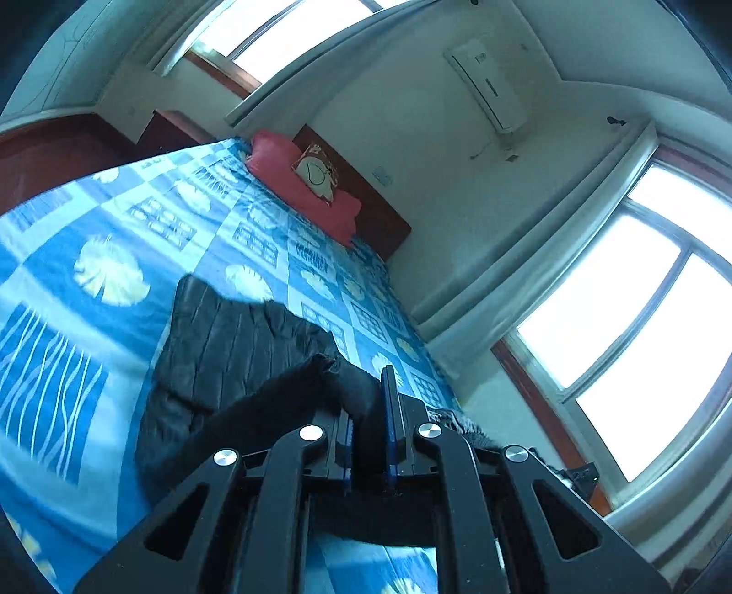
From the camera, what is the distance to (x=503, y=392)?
1.03 m

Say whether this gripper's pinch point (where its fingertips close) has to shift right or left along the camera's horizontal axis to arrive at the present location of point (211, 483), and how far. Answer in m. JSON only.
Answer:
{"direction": "left", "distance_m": 0.040}

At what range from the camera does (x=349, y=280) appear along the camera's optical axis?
49.10 inches

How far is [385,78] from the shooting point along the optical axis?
147.1 cm

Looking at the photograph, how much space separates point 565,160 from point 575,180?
0.28m

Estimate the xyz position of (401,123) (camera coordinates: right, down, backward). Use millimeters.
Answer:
(235, -1312, -1708)

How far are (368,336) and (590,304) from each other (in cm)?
106.4

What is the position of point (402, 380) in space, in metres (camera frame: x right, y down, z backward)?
(0.116, 0.261, -0.932)

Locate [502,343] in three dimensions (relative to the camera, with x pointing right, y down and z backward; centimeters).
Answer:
(60.2, 17.6, -115.7)

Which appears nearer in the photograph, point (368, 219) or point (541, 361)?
point (541, 361)

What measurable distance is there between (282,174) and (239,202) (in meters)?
0.57

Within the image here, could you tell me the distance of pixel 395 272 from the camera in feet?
6.65

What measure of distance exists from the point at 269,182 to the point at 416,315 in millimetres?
1055

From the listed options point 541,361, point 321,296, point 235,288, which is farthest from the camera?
point 541,361

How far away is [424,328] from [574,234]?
863 millimetres

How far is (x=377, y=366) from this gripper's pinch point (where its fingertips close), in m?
0.74

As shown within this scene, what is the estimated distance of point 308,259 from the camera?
1.02m

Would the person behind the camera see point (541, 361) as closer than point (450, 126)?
Yes

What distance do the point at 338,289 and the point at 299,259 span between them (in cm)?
19.2

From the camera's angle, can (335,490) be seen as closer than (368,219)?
Yes

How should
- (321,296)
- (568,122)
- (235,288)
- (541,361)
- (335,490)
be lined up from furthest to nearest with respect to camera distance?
(568,122)
(541,361)
(321,296)
(235,288)
(335,490)

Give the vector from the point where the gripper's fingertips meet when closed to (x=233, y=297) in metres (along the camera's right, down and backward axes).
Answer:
(-0.279, -0.050, -0.397)

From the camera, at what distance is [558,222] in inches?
41.57

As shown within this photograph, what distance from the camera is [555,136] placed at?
4.634 ft

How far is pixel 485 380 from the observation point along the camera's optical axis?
43.94 inches

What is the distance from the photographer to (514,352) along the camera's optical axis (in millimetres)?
1155

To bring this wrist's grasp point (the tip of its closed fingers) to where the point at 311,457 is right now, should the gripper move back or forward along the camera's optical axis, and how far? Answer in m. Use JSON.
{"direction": "back", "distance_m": 0.059}
